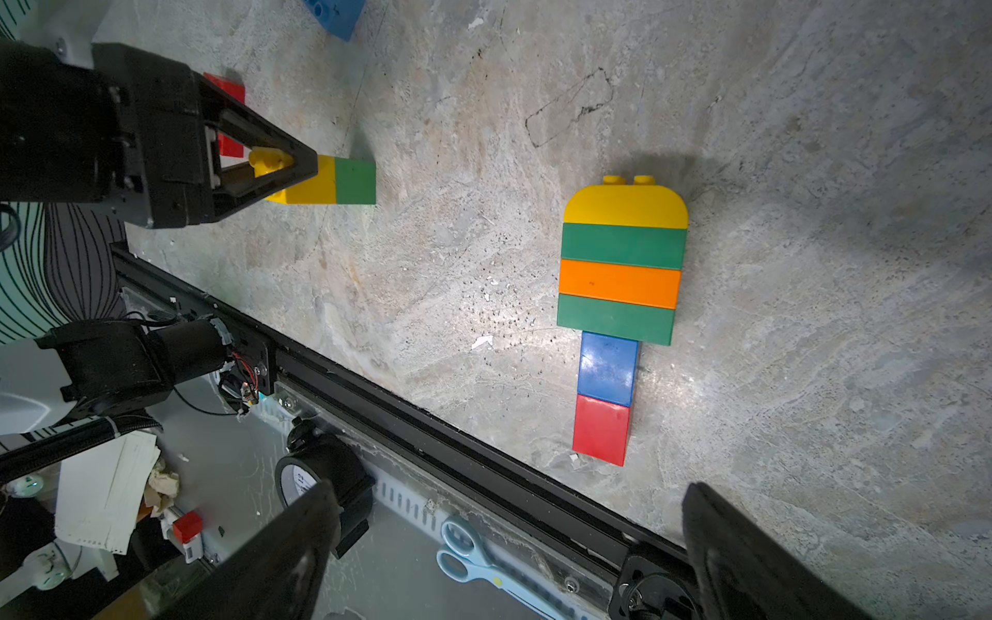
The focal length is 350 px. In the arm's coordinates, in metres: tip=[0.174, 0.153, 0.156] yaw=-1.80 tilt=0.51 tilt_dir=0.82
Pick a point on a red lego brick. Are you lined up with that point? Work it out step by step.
Red lego brick: pixel (597, 440)
Spot straight below the gripper: (600, 355)
Offset right in the image ≈ 0.001 m
Offset up in the image ≈ -0.052 m
Image right, in the arm's axes = (cos(yaw), sin(yaw)) = (cos(-1.80), sin(-1.80)) = (-0.227, -0.974)
Image up, in the arm's axes = (-sin(yaw), cos(yaw)) = (0.974, -0.227)
Move = offset right * image right + offset up * image up = 0.001 * (-0.227, -0.974) + (-0.052) * (0.974, -0.227) = (-0.051, 0.011) m
Target = tip + move = (0.174, 0.153) + (-0.051, 0.011) = (0.123, 0.164) m
Distance to move = sqrt((-0.051)^2 + 0.011^2) = 0.052 m
Lined up (within 0.02 m)? 0.052 >= 0.02, so no
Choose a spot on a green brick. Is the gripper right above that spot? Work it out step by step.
Green brick: pixel (628, 321)
Spot straight below the gripper: (600, 355)
Offset right in the image ≈ 0.015 m
Offset up in the image ≈ 0.021 m
Image right, in the arm's axes = (cos(yaw), sin(yaw)) = (cos(-1.80), sin(-1.80)) = (-0.227, -0.974)
Image up, in the arm's axes = (-sin(yaw), cos(yaw)) = (0.974, -0.227)
Move = offset right * image right + offset up * image up = 0.015 * (-0.227, -0.974) + 0.021 * (0.974, -0.227) = (0.017, -0.019) m
Target = tip + move = (0.174, 0.153) + (0.017, -0.019) = (0.191, 0.134) m
Distance to move = sqrt(0.017^2 + (-0.019)^2) = 0.025 m
Lined up (within 0.02 m)? 0.025 >= 0.02, so no
